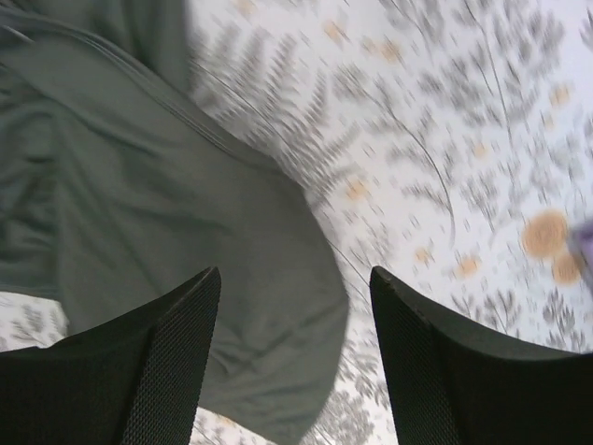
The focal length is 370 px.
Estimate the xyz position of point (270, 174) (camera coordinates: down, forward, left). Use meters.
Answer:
(-0.031, 0.241, 0.017)

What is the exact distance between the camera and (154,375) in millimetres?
83

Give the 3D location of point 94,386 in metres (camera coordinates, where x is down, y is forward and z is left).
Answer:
(0.027, 0.060, 0.033)

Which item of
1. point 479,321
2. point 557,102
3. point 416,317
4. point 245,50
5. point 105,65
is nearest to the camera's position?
point 416,317

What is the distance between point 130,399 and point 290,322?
204 mm

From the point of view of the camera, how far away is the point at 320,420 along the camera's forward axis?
0.334 meters

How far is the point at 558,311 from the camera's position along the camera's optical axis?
317mm

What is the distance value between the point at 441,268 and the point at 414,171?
8.5cm

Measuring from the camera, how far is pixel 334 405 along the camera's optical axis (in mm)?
330

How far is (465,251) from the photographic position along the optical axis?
29.4cm

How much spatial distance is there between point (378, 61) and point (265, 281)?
0.552 ft

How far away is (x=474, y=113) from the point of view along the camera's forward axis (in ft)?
0.861

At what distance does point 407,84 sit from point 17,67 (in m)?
0.243

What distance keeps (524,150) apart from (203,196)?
23.6cm

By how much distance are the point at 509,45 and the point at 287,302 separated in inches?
9.28

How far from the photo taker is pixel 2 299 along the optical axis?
27.8cm

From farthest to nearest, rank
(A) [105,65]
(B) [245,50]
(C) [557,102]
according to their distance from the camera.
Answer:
(C) [557,102] > (B) [245,50] > (A) [105,65]

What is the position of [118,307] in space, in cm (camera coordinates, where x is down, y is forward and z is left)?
(6.0, 26.0, 12.7)

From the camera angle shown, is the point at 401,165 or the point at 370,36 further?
the point at 401,165

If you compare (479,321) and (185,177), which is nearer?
(185,177)

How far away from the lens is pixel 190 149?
0.219 metres

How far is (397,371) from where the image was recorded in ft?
0.359

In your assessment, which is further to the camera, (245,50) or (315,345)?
(315,345)
